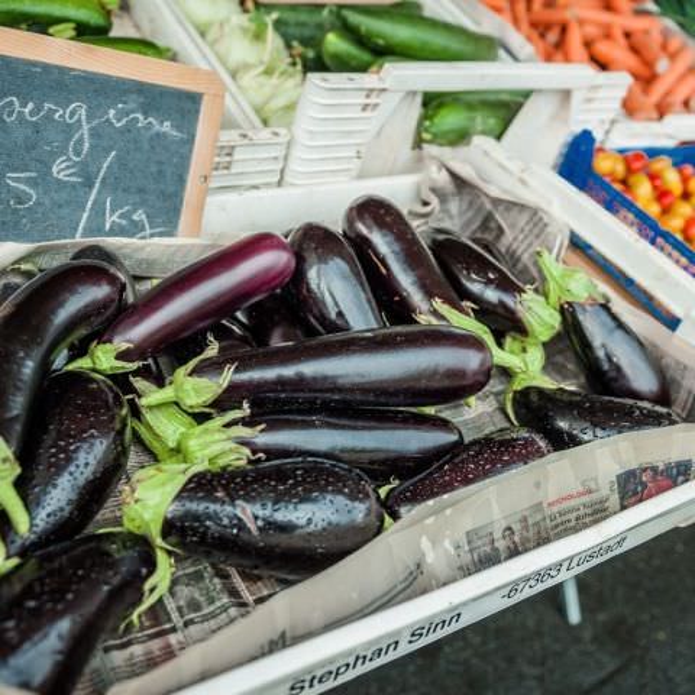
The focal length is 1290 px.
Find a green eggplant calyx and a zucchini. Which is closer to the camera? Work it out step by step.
Green eggplant calyx: pixel (477, 332), depth ≈ 99.2 cm
Zucchini: pixel (417, 36), depth ≈ 130.7 cm
Compare the depths: 99.2 < 130.7
Answer: green eggplant calyx
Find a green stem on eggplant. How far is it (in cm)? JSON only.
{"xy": [191, 385], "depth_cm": 86.9}
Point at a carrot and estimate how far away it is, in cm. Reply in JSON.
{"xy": [618, 58], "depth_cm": 159.1}
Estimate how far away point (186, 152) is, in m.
1.015
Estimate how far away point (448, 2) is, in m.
1.446
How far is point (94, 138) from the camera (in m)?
0.982
